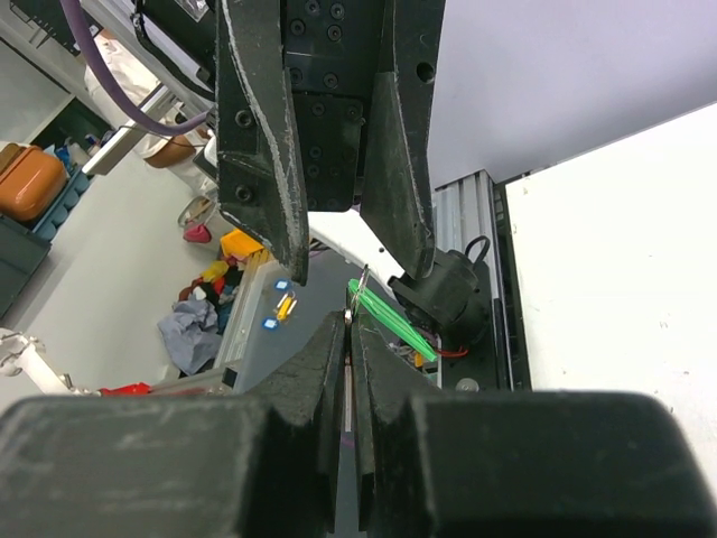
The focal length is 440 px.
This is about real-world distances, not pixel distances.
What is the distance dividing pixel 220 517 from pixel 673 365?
19.76 inches

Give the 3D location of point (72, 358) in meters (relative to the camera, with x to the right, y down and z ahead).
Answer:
(-1.316, 0.420, 2.023)

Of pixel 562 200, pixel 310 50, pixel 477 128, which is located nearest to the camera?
pixel 310 50

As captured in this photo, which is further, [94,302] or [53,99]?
[53,99]

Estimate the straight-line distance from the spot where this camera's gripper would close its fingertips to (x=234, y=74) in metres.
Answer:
0.099

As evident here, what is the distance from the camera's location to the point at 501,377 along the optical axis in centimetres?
50.6

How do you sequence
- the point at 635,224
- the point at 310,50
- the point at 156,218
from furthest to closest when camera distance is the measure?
the point at 156,218, the point at 635,224, the point at 310,50

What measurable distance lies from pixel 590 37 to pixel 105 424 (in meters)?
0.665

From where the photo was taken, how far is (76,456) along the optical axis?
0.100 ft

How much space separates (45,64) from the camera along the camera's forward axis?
253.2 cm

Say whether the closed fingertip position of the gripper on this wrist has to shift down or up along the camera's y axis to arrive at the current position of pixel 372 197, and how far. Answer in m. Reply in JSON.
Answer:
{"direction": "up", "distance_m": 0.048}

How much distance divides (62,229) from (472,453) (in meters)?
2.596

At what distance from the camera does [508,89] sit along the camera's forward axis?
1.990 feet

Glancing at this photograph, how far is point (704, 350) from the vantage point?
0.406 m

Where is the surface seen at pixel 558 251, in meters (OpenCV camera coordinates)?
(0.259, -0.020, 0.563)

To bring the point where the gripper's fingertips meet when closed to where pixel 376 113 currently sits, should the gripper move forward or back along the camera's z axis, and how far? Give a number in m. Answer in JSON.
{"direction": "forward", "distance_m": 0.026}

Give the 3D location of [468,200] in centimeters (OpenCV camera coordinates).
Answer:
(18.2, -10.9, 71.2)

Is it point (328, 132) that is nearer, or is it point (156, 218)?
point (328, 132)

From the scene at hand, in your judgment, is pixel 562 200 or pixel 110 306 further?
pixel 110 306

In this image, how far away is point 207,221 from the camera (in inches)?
105.34

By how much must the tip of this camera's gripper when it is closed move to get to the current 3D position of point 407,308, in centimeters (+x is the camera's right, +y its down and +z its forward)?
(6.0, 2.7, 34.4)

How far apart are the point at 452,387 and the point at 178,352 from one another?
219.4 cm

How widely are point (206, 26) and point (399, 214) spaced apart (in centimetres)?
17.3

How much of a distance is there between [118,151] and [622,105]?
84.2cm

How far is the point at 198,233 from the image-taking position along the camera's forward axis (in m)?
2.703

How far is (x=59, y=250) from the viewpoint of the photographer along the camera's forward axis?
2.128m

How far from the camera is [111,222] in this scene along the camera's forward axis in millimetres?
2385
